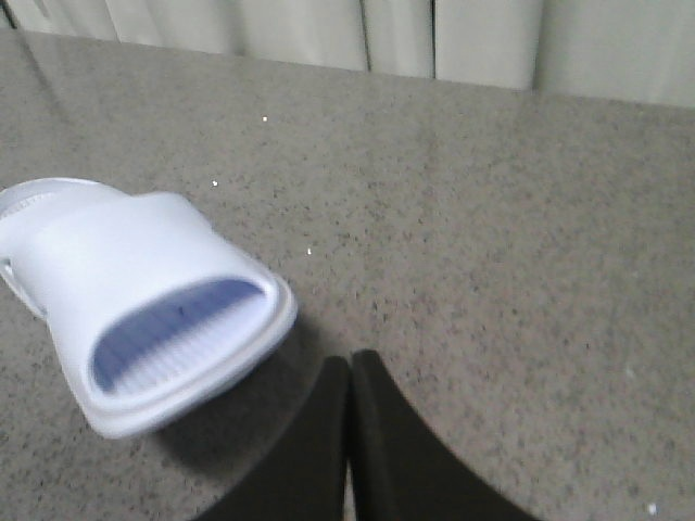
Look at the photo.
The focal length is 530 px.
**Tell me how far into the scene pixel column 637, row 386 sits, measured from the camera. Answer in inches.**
It's about 10.3 in away.

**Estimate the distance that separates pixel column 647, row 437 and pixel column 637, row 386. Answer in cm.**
Roughly 2.7 cm in a straight line.

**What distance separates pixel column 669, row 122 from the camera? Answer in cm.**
Maybe 43.3 cm.

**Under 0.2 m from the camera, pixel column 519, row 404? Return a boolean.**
False

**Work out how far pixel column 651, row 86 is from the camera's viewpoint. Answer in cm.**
45.7 cm from the camera.

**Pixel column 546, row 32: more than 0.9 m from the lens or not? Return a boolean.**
False

